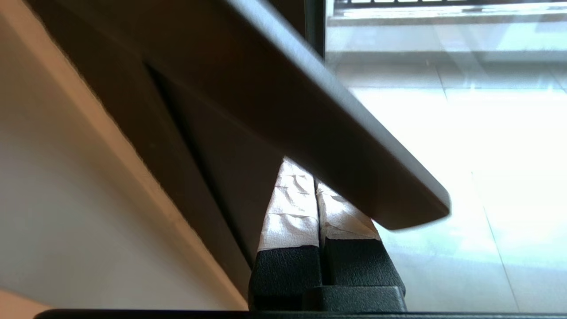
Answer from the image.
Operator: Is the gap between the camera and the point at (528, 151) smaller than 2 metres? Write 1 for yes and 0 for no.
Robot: 1
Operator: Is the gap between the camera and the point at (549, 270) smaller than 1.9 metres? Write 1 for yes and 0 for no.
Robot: 1
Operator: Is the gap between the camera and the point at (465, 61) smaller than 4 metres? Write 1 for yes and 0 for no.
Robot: 1
